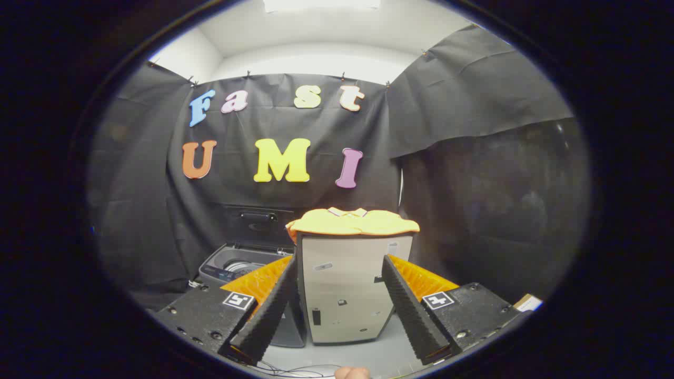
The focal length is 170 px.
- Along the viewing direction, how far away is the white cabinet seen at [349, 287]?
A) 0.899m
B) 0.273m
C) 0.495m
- C
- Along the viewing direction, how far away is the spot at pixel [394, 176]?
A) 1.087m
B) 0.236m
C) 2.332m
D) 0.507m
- A
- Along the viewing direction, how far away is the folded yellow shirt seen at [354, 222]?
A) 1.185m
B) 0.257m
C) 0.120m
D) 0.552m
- D
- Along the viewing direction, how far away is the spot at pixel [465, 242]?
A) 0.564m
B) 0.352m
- A
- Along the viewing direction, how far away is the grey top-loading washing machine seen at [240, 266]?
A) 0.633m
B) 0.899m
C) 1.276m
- A
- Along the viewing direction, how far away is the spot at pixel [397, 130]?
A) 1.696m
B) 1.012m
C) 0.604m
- B
